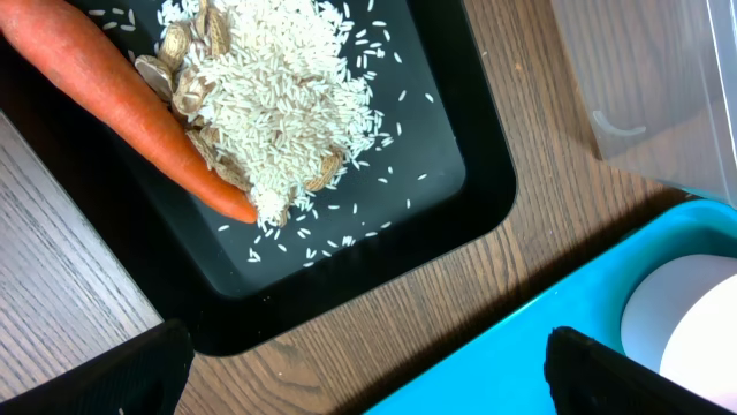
1. In a 1x2 grid whose cells are indexed by increasing x, which cell contains the carrot near (x=47, y=29), column 0 or column 1?
column 0
2. If the photo were mistakenly rotated 180 degrees and then flipped left-to-right, which side of centre would the black tray near (x=238, y=300) be on, right or left?
left
